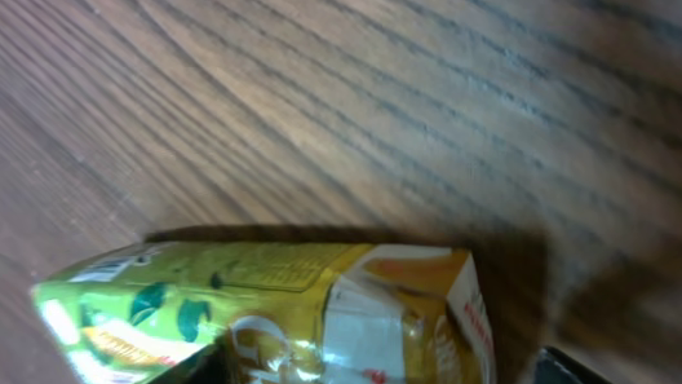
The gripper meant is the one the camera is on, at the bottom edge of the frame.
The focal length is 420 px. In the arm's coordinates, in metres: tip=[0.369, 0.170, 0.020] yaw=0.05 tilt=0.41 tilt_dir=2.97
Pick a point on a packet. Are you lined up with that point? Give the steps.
Packet: pixel (346, 325)
Spot straight below the gripper: (377, 369)
Offset right in the image ≈ -0.001 m
Offset up in the image ≈ 0.018 m
Image right, in the arm's axes = (cos(yaw), sin(yaw)) = (cos(0.05), sin(0.05)) = (0.999, 0.050)
Image up, in the arm's axes = (-sin(yaw), cos(yaw)) = (-0.050, 0.999)
Move = offset right * image right + offset up * image up = -0.001 * (0.999, 0.050) + 0.018 * (-0.050, 0.999) = (-0.002, 0.018) m
Goal = tip + move = (0.369, 0.170) + (-0.002, 0.018) = (0.367, 0.188) m
Distance to move = sqrt((-0.002)^2 + 0.018^2) = 0.018 m
Lined up (within 0.02 m)? 0.018 < 0.02, so yes
